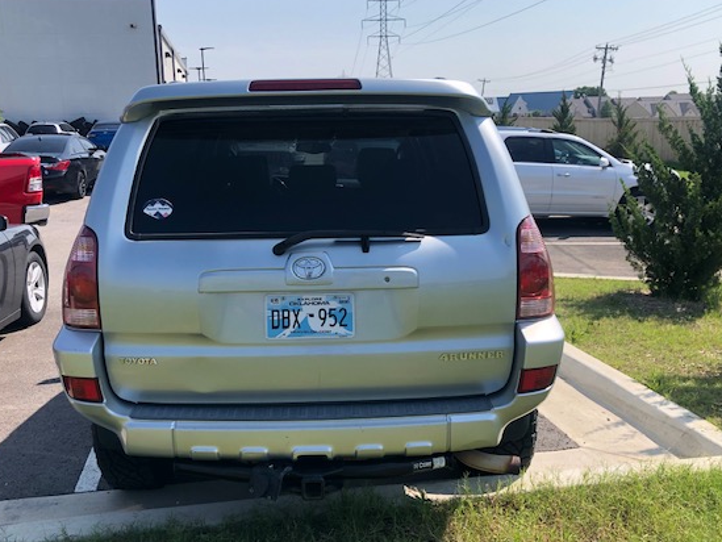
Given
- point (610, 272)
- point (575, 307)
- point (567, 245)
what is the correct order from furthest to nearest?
point (567, 245) → point (610, 272) → point (575, 307)

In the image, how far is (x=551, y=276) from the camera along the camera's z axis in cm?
291

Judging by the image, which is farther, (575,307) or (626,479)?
(575,307)

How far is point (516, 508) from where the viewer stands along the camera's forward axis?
3184mm

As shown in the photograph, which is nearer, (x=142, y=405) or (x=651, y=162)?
(x=142, y=405)

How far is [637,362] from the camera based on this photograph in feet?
16.6

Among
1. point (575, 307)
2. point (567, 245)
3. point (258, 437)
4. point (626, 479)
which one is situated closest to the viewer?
point (258, 437)

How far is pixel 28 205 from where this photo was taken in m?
9.62

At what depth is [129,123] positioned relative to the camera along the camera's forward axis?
112 inches

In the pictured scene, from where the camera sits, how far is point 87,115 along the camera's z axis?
1540 inches

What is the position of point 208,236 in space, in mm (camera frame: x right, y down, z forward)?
(-605, -138, 2664)

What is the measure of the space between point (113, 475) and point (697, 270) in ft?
19.0

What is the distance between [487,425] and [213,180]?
151cm

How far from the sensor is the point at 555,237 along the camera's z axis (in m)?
12.1

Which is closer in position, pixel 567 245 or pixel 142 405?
pixel 142 405

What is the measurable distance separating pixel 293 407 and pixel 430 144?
49.9 inches

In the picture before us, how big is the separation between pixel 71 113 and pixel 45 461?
130 ft

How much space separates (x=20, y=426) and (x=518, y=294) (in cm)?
331

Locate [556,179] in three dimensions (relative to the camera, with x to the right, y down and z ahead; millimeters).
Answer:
(3578, -1670, 12445)

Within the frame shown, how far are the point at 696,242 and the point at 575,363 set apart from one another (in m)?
2.43

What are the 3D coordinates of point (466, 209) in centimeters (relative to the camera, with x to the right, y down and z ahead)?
(44, -25, 283)

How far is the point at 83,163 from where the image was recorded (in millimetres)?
16172

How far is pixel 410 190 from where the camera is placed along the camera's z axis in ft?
9.45
